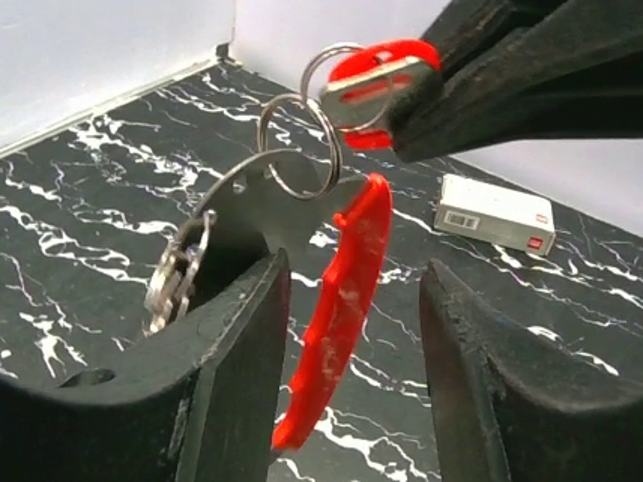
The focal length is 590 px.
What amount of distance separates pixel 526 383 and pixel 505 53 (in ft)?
0.201

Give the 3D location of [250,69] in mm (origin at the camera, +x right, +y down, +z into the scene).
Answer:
(-97, -235, 800)

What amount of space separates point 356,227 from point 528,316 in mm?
401

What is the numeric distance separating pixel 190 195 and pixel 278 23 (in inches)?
13.80

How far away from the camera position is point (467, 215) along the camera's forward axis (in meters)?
0.565

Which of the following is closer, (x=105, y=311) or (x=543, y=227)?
(x=105, y=311)

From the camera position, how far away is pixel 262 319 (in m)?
0.113

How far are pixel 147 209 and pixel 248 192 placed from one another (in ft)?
1.422

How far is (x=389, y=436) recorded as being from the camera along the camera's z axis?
0.400 m

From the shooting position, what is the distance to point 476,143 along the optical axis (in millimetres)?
132

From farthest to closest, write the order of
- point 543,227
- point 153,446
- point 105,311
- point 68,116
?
point 68,116
point 543,227
point 105,311
point 153,446

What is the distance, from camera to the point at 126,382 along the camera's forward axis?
75 millimetres

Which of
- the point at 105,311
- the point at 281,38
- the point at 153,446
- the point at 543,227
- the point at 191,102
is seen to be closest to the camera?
the point at 153,446

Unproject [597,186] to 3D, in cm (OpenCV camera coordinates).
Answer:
(32.7, -6.4, 67.6)

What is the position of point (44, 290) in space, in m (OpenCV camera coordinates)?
(-0.206, 0.036, 0.455)

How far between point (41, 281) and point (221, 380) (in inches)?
16.87

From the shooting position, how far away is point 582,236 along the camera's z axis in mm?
610

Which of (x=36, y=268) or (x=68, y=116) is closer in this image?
(x=36, y=268)

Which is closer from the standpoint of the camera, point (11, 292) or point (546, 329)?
point (11, 292)

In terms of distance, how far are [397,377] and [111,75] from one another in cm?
49.1

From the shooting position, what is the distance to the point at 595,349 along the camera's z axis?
486 mm

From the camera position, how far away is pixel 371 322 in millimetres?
476

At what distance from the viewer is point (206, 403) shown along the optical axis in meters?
0.075
